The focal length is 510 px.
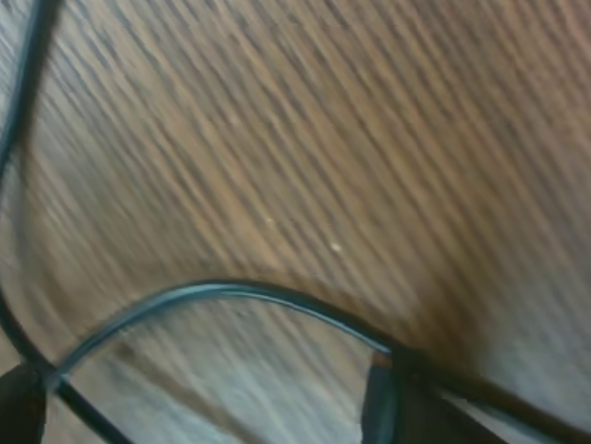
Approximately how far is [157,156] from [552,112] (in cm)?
6.7

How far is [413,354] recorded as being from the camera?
10.0 centimetres

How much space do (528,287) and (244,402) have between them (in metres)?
0.059

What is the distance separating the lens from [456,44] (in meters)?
0.084

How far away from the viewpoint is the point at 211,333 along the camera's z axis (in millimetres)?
103

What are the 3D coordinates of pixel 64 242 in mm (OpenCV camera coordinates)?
(-48, 5, 99)

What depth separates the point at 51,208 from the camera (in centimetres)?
9.7

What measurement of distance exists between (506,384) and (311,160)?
0.055 m

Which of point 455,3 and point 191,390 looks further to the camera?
point 191,390

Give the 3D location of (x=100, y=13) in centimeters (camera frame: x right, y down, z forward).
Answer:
(-3.5, -3.8, 8.5)

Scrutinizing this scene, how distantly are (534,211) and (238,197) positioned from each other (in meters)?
0.050

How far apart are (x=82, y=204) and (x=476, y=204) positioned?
0.073 meters

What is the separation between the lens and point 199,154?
92mm

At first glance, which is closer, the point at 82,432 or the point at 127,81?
the point at 127,81

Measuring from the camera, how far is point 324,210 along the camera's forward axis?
9.3 cm

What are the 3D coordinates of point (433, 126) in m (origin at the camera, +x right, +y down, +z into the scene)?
(0.022, -0.016, 0.088)

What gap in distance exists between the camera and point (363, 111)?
0.287 ft

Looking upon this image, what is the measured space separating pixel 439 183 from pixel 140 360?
7.0cm

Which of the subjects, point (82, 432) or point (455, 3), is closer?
point (455, 3)

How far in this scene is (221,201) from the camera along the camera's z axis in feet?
0.309

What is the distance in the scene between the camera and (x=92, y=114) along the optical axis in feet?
0.298
